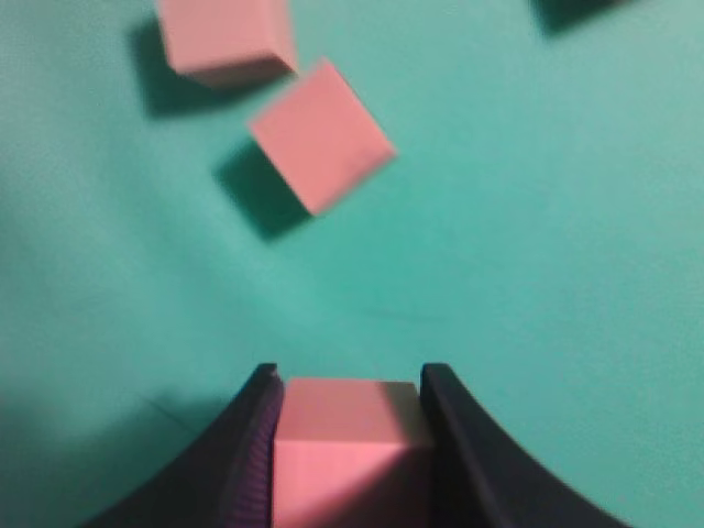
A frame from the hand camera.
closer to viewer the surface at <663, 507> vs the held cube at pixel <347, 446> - The held cube at pixel <347, 446>
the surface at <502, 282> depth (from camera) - 17.7 centimetres
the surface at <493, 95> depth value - 17.1 centimetres
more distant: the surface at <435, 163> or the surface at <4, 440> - The surface at <4, 440>
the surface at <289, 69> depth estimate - 16.8 centimetres
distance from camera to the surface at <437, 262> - 17.9 centimetres
